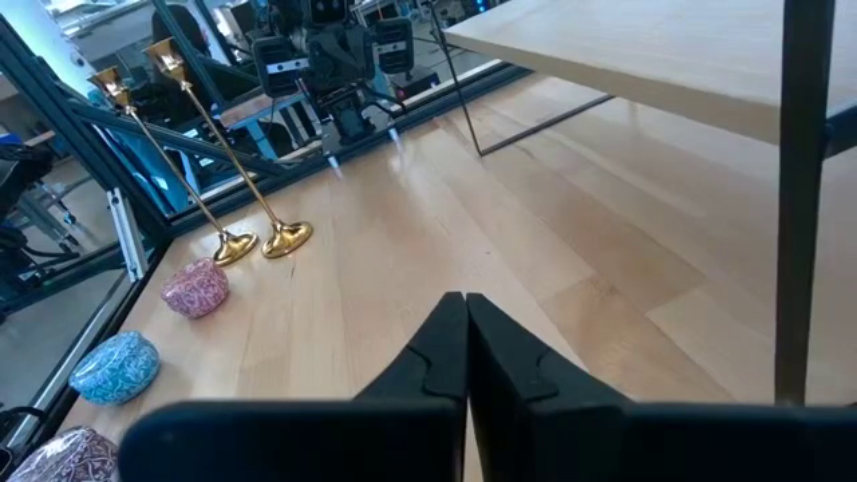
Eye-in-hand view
The sideways correction needed to align the end effector with the gold sticks near x=285, y=240 is 179 millimetres to the left.
Moving straight along its axis, the tool tip reaches the level of the gold sticks near x=285, y=240 after 389 millimetres.
